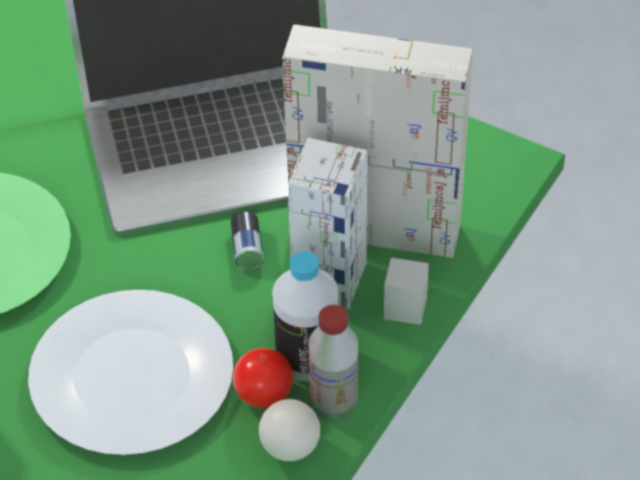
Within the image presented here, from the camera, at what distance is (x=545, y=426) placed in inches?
113.39

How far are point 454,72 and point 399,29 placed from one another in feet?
5.675

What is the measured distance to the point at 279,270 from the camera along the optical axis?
200.9cm

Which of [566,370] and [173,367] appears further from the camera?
[566,370]

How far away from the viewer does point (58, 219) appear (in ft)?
6.710

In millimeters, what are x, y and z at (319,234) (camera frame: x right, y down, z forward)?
(-1, -6, 1887)

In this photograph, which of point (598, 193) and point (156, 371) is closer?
point (156, 371)

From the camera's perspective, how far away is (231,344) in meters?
1.940

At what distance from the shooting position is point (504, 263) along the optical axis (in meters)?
3.113

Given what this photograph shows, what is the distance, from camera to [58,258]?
2005 mm

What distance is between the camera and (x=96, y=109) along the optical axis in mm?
2170

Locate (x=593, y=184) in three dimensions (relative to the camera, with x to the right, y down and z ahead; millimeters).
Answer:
(511, -104, 3236)

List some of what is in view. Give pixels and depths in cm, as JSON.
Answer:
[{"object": "bottle", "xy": [300, 309], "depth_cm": 181.8}, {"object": "battery", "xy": [247, 240], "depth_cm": 199.7}]

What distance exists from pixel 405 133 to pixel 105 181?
0.412 m

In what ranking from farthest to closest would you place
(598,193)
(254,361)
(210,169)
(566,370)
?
(598,193)
(566,370)
(210,169)
(254,361)

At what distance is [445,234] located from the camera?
6.527ft

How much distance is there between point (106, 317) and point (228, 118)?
1.105 feet

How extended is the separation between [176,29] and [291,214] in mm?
377
